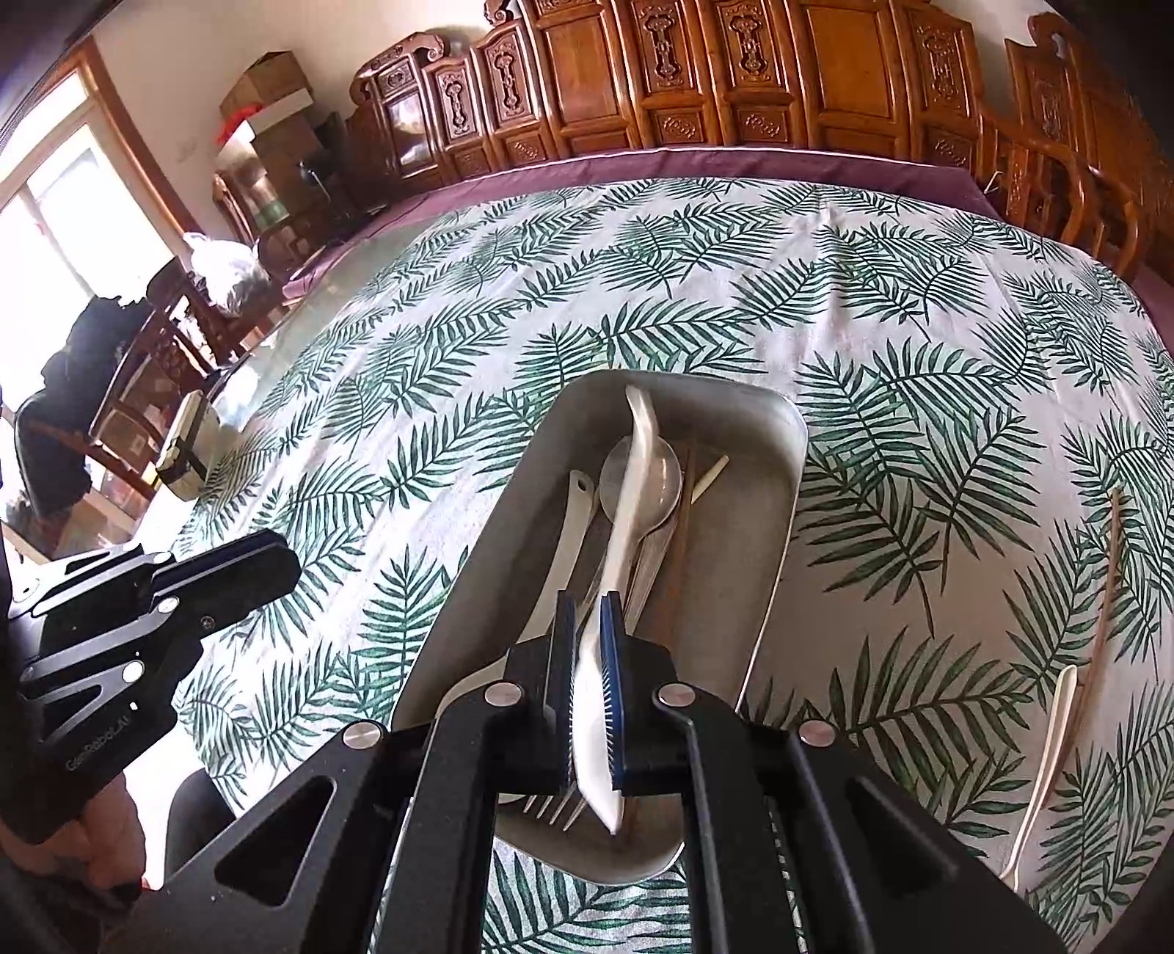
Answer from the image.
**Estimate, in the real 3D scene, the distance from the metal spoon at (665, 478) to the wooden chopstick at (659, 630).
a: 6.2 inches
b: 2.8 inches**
b

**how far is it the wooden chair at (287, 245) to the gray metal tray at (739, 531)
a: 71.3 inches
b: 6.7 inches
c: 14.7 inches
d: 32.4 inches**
a

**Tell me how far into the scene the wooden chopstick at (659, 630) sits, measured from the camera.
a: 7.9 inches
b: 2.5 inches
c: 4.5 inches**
a

